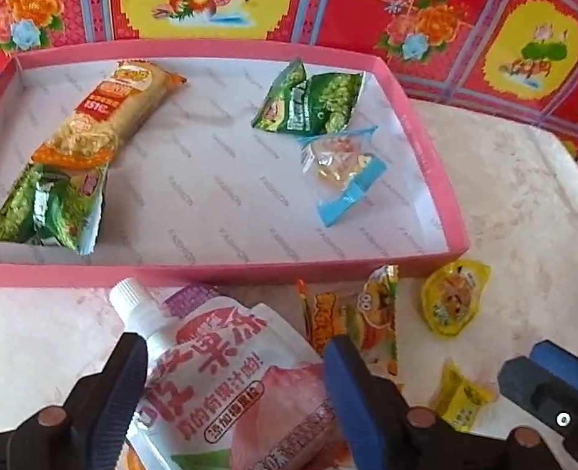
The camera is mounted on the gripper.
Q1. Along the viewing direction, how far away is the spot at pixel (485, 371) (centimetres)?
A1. 19.2

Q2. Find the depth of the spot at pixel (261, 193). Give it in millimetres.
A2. 218

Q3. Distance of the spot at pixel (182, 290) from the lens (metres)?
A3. 0.156

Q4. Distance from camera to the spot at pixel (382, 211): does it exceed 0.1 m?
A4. Yes.

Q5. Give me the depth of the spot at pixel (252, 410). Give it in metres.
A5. 0.112

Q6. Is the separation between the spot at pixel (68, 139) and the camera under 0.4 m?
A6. Yes.

